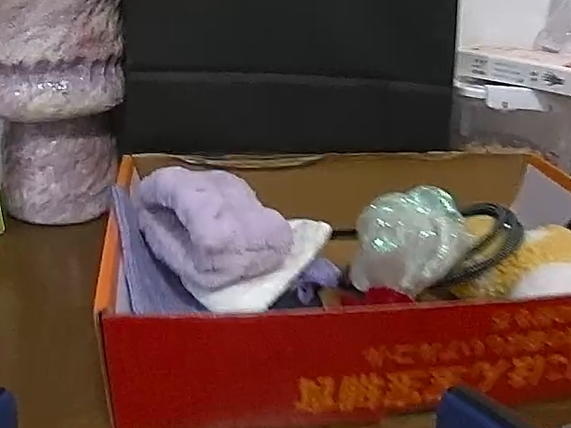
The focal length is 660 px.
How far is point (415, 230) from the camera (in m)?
0.35
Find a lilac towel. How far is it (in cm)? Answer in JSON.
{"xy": [204, 221], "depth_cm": 33.1}
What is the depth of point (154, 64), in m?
0.49
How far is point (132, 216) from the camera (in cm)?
36.8
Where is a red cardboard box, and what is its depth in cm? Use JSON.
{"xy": [356, 364], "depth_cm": 29.1}
